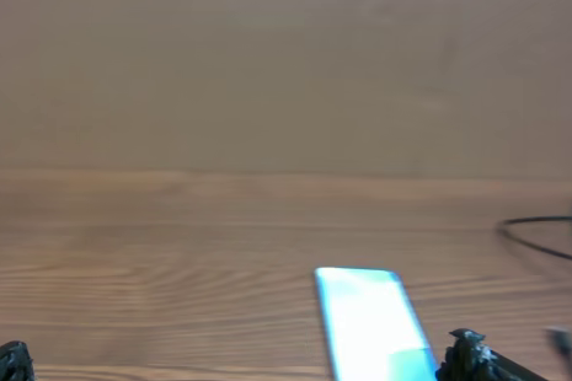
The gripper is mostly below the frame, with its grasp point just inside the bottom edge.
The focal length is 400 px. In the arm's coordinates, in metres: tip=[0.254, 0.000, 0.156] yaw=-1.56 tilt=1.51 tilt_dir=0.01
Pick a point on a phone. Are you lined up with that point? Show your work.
Phone: at (383, 364)
Spot straight below the gripper: below the image
Offset right in the image ≈ 0.124 m
Offset up in the image ≈ 0.139 m
Image right, in the arm's axes = (cos(yaw), sin(yaw)) = (cos(-1.56), sin(-1.56)) = (0.011, -1.000)
Image up, in the arm's axes = (-sin(yaw), cos(yaw)) = (1.000, 0.011)
Move = offset right · image right + offset up · image up = 0.124 · (0.011, -1.000) + 0.139 · (1.000, 0.011) = (0.140, -0.122) m
Goal = tip + move = (0.254, 0.000) + (0.140, -0.122) = (0.394, -0.122) m
Distance to move = √(0.140² + (-0.122)²) = 0.186 m
Lined up (within 0.02 m)? 0.186 ≥ 0.02, so no
